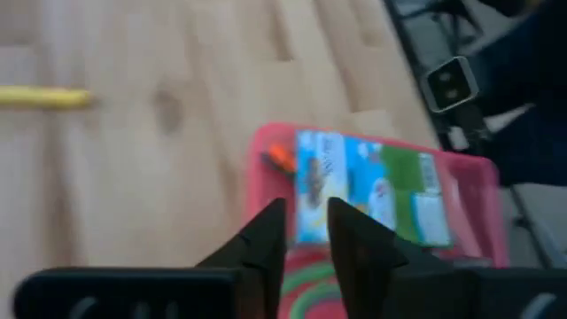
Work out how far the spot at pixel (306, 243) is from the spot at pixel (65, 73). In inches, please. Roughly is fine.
It's about 7in.
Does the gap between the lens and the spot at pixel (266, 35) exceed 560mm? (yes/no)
no
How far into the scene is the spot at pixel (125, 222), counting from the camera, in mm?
175mm.
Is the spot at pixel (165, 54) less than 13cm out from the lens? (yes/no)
no
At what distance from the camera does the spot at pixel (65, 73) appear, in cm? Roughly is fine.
Somewhere near 18cm.
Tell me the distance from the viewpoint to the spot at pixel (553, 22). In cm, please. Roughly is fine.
Roughly 58cm from the viewpoint.
